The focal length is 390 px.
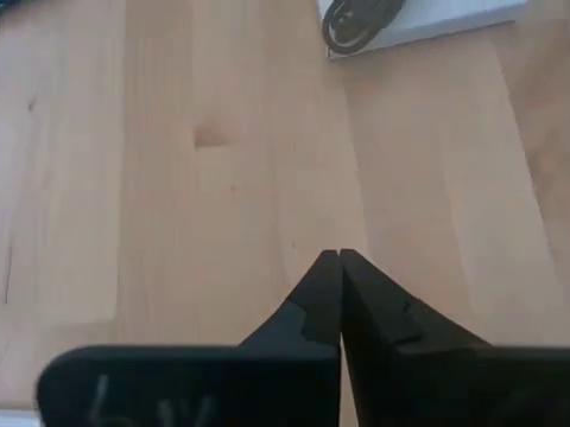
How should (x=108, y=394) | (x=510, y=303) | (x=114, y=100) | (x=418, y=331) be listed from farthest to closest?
(x=114, y=100), (x=510, y=303), (x=418, y=331), (x=108, y=394)

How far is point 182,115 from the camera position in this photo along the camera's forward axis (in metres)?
0.241

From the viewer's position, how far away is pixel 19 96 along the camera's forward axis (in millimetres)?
260

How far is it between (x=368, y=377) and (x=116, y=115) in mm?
232

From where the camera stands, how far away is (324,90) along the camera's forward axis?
0.770 ft

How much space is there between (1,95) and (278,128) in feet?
0.626

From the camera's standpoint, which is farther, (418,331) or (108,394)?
(418,331)

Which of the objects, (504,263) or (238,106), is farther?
(238,106)

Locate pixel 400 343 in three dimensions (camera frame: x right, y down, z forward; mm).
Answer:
(18, 20, 60)

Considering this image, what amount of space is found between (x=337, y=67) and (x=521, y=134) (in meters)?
0.114

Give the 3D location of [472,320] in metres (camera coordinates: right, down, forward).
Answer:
(0.094, 0.054, 0.190)

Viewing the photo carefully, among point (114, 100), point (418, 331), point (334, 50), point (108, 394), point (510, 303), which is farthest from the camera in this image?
point (114, 100)

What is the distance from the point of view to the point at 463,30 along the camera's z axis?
0.230 m

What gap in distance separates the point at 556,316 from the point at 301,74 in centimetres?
19.3

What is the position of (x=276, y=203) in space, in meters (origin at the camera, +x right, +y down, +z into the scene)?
(-0.005, -0.006, 0.219)

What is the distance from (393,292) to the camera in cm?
7.8

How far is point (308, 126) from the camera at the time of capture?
22.9 cm

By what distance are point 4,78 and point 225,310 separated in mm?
222

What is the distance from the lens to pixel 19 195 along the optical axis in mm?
240

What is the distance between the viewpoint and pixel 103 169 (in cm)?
23.8

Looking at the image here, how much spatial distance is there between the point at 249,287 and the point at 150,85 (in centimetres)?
14.6

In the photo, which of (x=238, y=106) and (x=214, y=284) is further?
(x=238, y=106)

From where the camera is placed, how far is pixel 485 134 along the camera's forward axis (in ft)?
0.707
